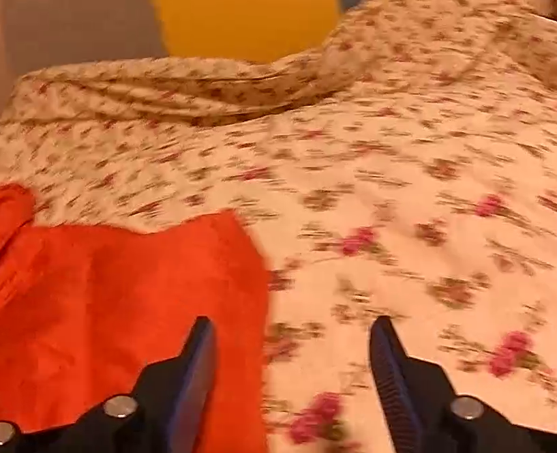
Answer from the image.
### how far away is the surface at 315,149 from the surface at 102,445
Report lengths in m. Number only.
0.460

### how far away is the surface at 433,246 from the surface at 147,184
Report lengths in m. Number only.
0.348

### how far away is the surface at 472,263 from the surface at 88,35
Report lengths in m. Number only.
0.869

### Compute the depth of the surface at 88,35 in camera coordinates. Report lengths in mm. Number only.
770

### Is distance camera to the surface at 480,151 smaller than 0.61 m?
yes

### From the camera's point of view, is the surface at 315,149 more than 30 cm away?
yes

